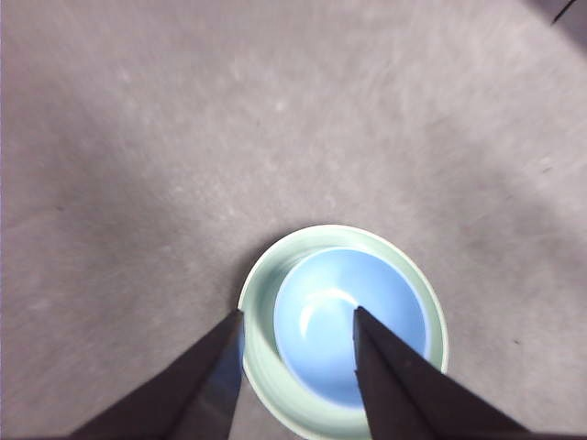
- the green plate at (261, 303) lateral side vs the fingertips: Left.
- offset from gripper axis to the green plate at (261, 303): Left: 3.7cm; down: 13.8cm.
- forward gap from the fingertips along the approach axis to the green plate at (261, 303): 23.2cm.
